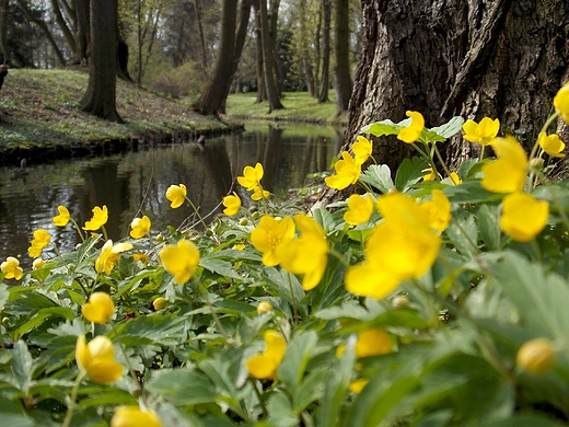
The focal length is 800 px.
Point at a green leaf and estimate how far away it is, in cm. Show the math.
Pixel: (182, 387)
Edge pixels: (148, 381), (217, 393)
Size in the image = √((217 - 148)² + (393 - 381)²) = 70 px
True size ≈ 3.1 cm
Distance = focal length × true size / size in the image = 800 × 3.1 / 70 = 35.4 cm
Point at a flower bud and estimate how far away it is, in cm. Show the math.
Pixel: (536, 356)
Edge pixels: (517, 361), (554, 349)
Size in the image = √((554 - 517)² + (361 - 349)²) = 39 px
True size ≈ 1.4 cm
Distance = focal length × true size / size in the image = 800 × 1.4 / 39 = 28.7 cm
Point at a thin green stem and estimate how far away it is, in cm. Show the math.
Pixel: (293, 300)
Edge pixels: (289, 273), (295, 323)
Size in the image = √((295 - 289)² + (323 - 273)²) = 50 px
True size ≈ 2.8 cm
Distance = focal length × true size / size in the image = 800 × 2.8 / 50 = 44.8 cm
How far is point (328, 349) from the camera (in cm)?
35.9
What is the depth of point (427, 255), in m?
0.293
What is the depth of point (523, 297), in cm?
30.8
